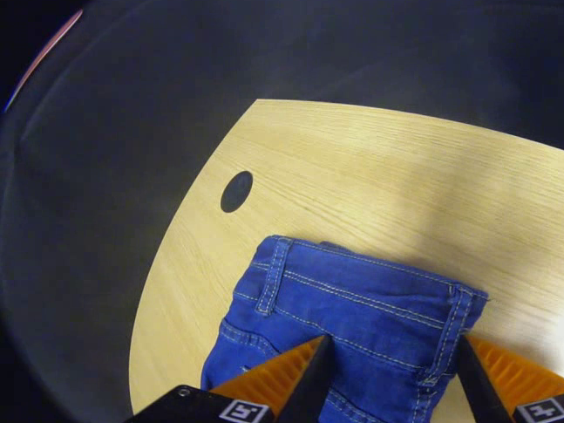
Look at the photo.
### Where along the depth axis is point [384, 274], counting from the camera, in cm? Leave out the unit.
12.8

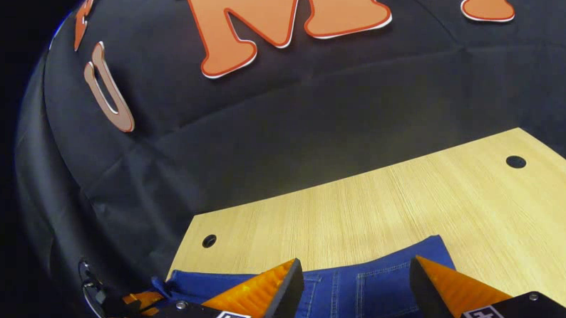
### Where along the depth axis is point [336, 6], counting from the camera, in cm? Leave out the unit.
27.7

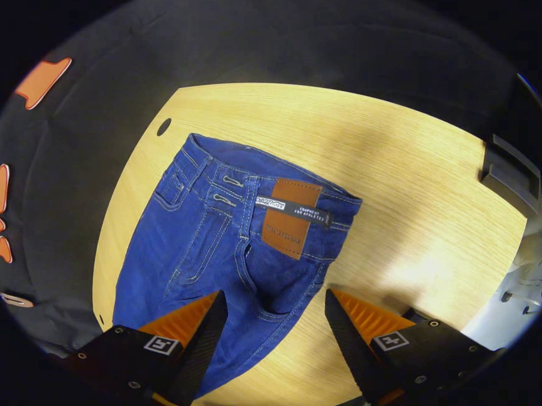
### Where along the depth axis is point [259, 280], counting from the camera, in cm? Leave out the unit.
15.7

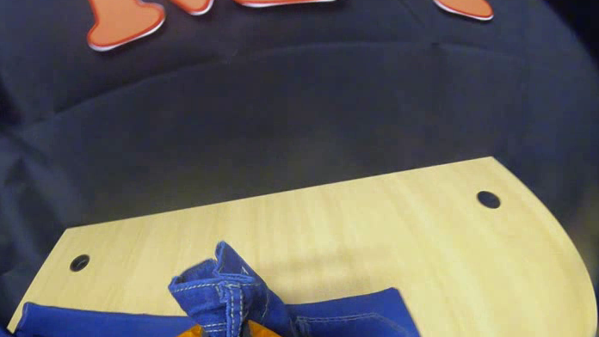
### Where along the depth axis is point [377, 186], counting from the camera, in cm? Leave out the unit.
52.5

